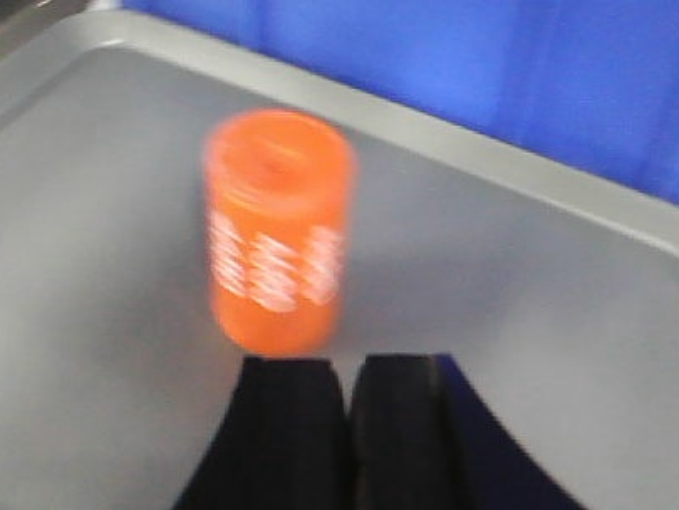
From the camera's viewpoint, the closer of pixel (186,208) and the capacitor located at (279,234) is the capacitor located at (279,234).
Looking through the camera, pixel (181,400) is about 0.294 meters away.
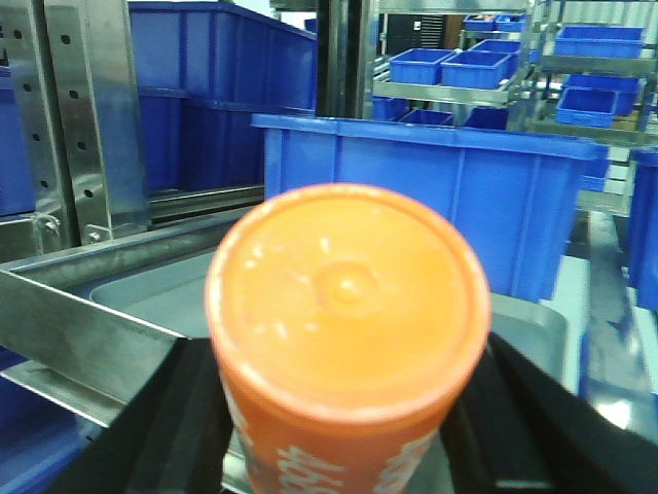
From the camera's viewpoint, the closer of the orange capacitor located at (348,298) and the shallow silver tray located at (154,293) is the orange capacitor.
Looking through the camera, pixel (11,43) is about 0.497 meters away.
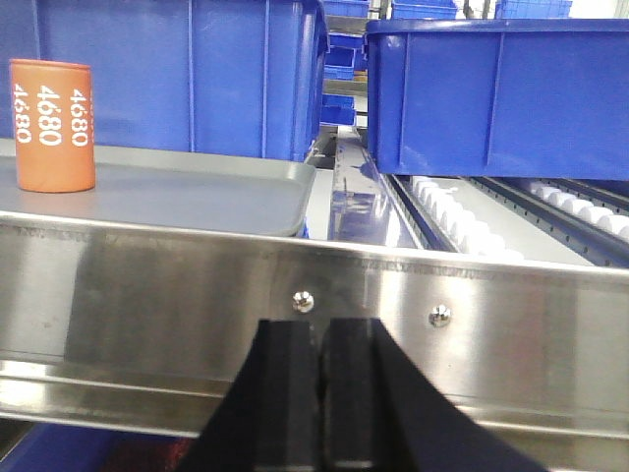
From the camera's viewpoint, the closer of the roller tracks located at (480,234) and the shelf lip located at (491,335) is the shelf lip.
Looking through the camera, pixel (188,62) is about 0.424 meters away.
